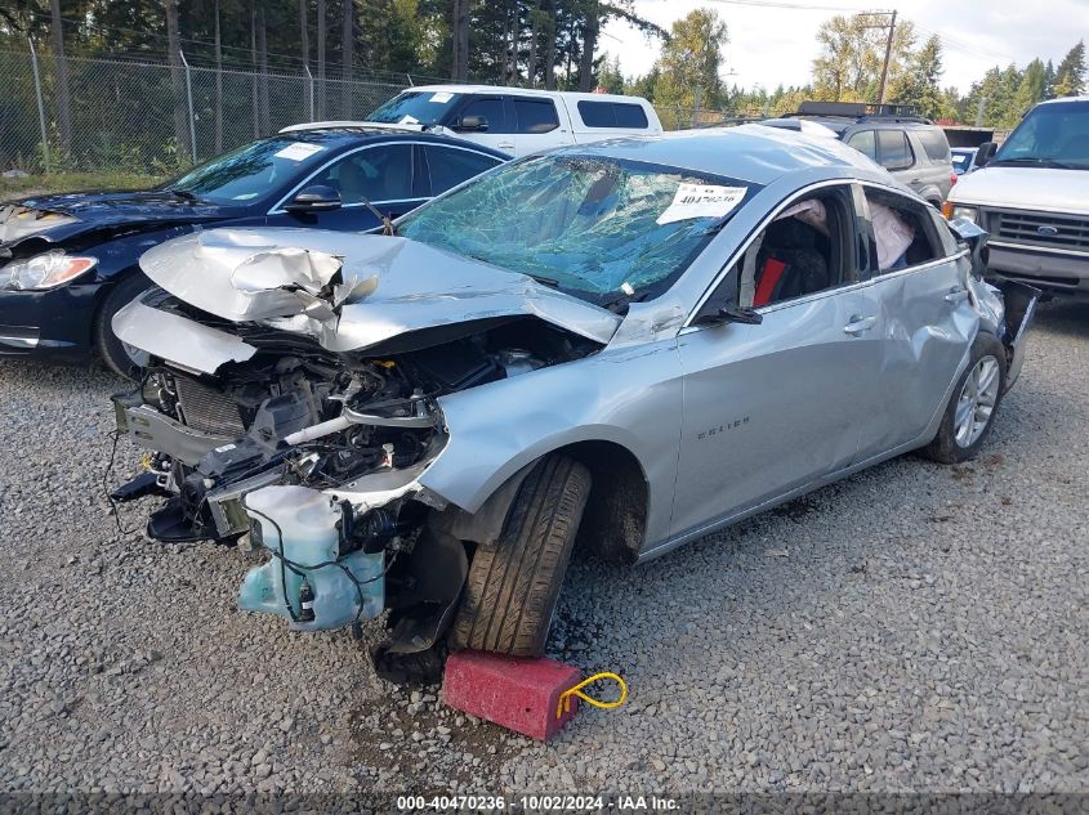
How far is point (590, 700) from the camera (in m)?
2.883
